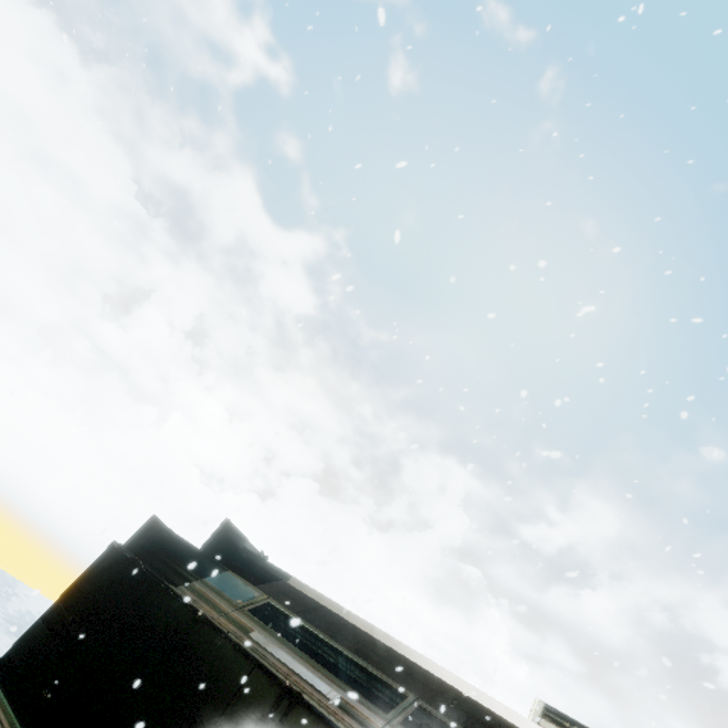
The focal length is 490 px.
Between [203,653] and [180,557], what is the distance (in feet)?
10.7

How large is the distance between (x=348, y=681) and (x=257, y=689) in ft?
23.3

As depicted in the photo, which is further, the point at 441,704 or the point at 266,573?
the point at 266,573

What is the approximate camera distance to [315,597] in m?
11.6

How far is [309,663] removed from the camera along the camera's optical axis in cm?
790

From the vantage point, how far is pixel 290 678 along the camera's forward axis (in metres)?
7.49

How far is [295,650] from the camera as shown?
26.8 feet

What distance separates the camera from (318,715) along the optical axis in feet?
21.9

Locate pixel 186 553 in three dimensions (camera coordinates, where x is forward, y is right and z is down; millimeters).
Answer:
(11137, -4023, 4367)

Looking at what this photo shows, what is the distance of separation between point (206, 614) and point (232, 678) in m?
1.56

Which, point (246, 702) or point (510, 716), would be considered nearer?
point (246, 702)

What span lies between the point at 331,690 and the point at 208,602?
3.18 m

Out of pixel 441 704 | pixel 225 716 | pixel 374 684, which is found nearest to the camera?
pixel 225 716

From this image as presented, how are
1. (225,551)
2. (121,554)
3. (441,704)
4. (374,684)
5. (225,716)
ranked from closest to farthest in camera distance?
(225,716)
(441,704)
(121,554)
(374,684)
(225,551)

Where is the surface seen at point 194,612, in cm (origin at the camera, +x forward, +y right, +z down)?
(868, -300, 447)

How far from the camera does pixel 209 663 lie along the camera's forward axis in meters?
7.84

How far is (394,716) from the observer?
22.9 feet

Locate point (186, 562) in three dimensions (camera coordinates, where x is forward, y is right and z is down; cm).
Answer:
(1071, -387, 440)

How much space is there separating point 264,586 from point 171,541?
8.14 feet

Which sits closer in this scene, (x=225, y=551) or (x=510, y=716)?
(x=510, y=716)

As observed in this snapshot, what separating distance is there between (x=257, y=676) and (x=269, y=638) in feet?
3.35

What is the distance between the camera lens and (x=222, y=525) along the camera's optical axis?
13008mm

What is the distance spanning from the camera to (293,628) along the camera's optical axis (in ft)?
44.9
